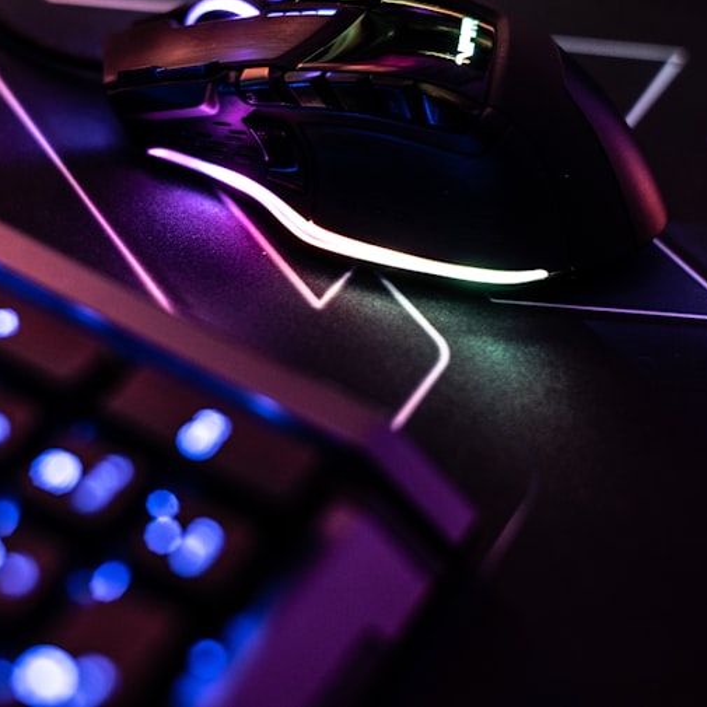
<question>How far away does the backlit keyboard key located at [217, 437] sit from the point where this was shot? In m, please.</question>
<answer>0.238 m</answer>
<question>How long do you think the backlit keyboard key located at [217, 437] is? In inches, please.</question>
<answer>1.4 in</answer>
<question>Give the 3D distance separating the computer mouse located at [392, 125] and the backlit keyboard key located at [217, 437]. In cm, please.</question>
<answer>8.4 cm</answer>
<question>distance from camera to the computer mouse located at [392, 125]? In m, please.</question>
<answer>0.293 m</answer>
